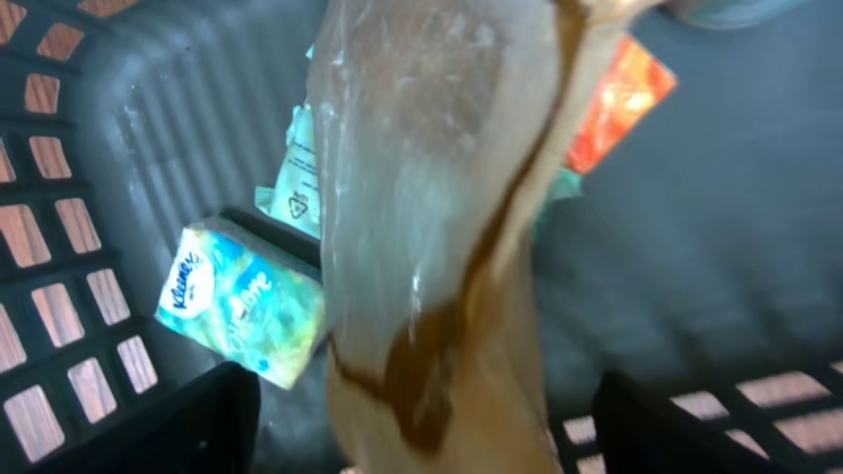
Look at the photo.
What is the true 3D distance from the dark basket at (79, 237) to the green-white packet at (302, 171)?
109 mm
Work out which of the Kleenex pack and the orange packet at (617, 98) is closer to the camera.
The orange packet
